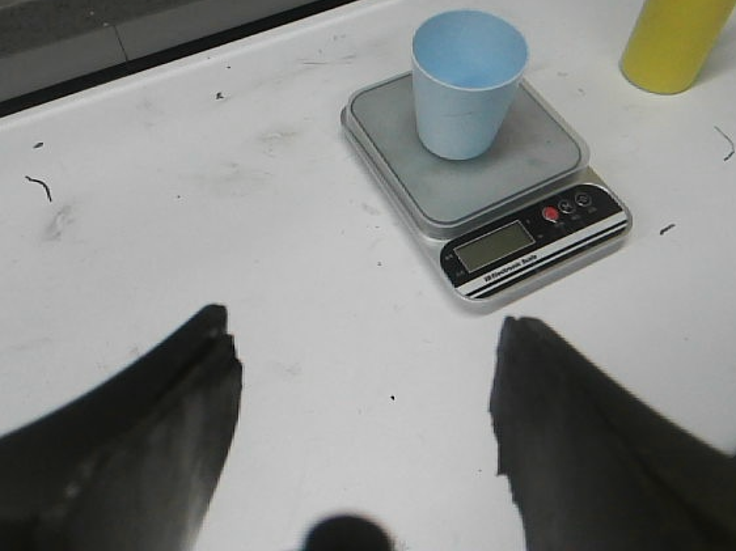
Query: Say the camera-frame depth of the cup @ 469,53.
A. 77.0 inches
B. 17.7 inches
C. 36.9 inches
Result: B.
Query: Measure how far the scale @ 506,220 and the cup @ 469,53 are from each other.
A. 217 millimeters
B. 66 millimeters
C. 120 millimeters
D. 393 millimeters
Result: C.
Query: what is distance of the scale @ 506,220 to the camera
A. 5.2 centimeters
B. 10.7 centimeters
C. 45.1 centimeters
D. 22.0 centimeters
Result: C.
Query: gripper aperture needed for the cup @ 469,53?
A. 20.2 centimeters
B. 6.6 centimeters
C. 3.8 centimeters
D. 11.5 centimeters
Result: B.
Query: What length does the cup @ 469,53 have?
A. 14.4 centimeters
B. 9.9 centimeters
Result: B.
